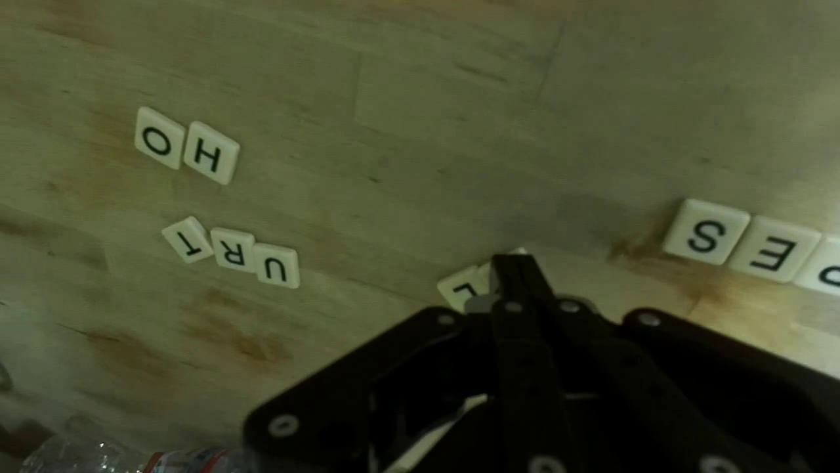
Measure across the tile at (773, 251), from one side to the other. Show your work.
Physical size ≈ 1.9 cm
Edge pixels: (767, 278), (781, 221)
Size in the image = √((781 − 767)² + (278 − 221)²) = 59 px
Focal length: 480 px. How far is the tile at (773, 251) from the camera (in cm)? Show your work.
Distance from the camera = focal length × physical size / size in the image = 480 × 1.9 / 59 = 15.5 cm
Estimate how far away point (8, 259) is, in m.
0.254
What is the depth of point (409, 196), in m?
0.172
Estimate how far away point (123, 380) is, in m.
0.290
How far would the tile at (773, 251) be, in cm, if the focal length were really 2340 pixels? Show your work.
Distance from the camera = focal length × physical size / size in the image = 2340 × 1.9 / 59 = 75.4 cm
